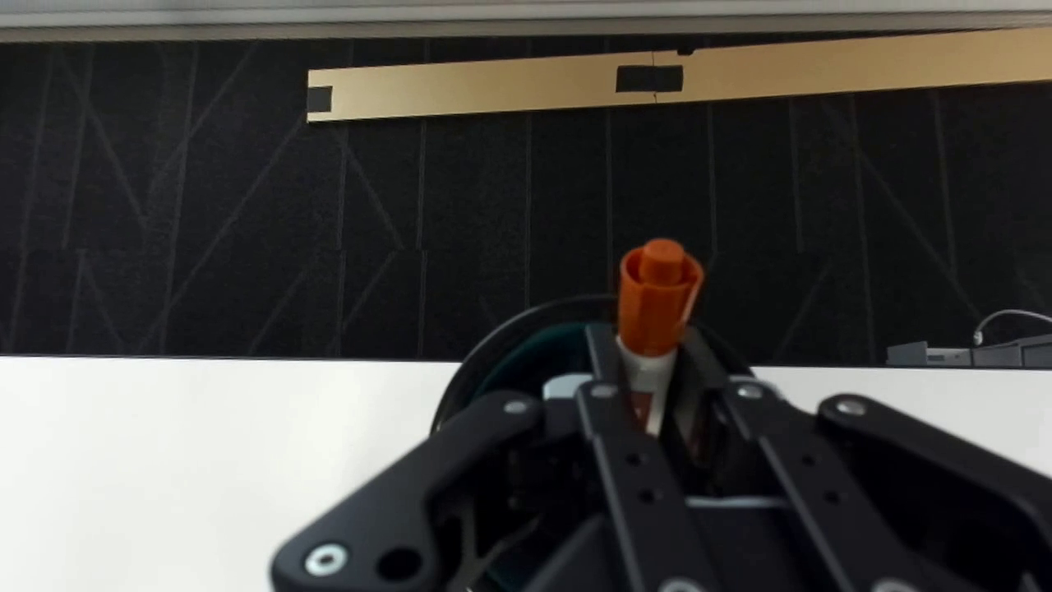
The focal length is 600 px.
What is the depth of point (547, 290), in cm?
105.6
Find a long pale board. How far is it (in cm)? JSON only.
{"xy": [970, 58], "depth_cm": 110.5}
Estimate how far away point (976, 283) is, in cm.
102.8
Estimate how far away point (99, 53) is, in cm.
117.8
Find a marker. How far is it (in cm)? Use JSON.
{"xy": [662, 274], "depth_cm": 14.4}
